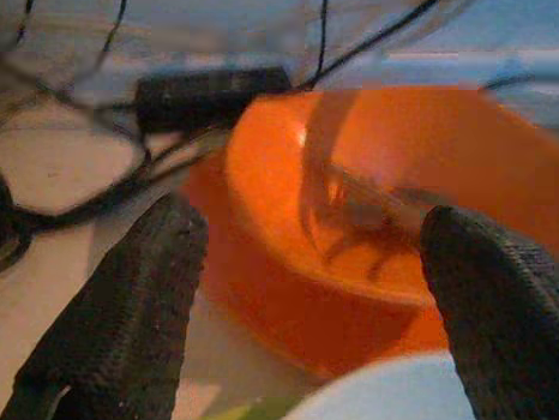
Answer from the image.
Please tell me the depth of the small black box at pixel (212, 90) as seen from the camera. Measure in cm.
It's roughly 42.5 cm from the lens.
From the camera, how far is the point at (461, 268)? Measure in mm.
The camera is 87 mm from the point at (461, 268).
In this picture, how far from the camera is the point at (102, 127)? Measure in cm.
Close to 43.0 cm.
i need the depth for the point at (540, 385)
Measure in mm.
The point at (540, 385) sits about 65 mm away.
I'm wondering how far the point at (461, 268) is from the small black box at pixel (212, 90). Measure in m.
~0.368 m
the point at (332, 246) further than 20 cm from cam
yep
